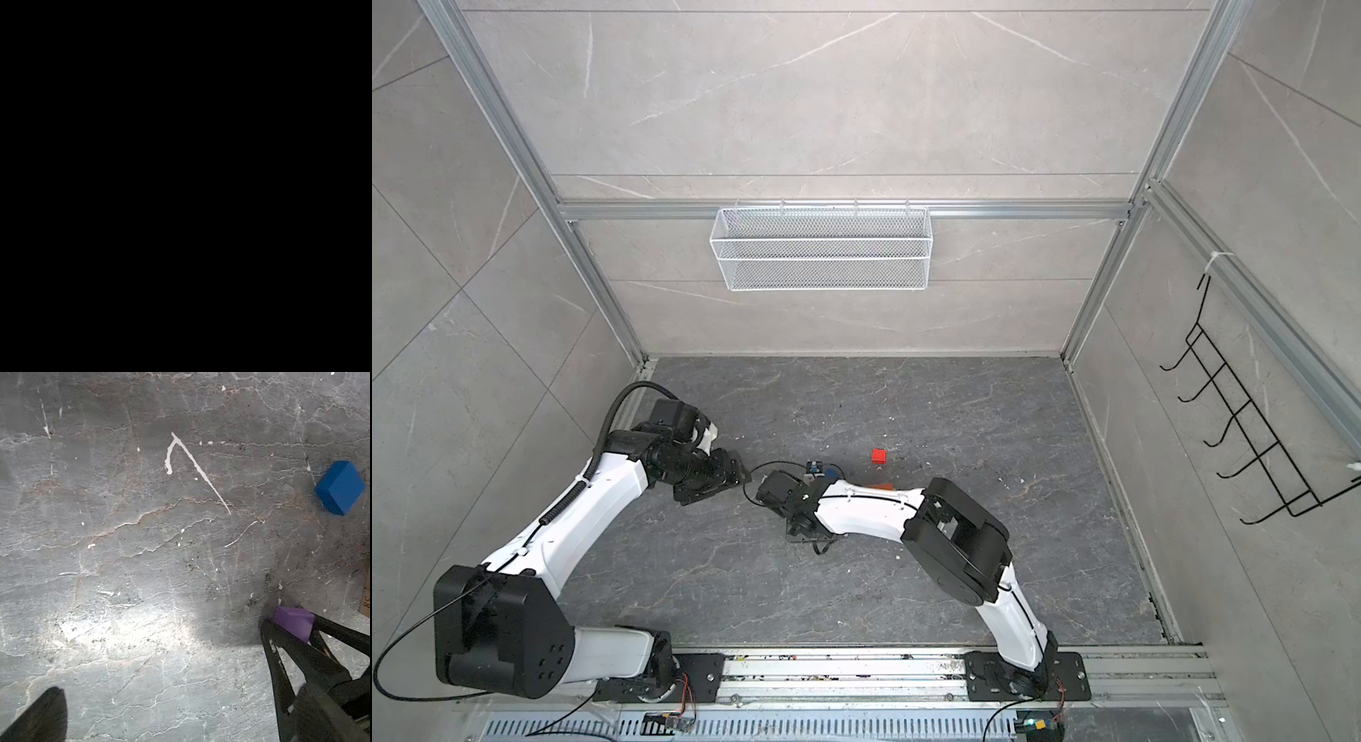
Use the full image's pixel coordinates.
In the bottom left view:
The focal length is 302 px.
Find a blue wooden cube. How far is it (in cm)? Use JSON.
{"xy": [339, 485], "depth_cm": 23.9}
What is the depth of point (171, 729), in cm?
24.6
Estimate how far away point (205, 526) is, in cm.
22.1
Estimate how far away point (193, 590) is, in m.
0.23
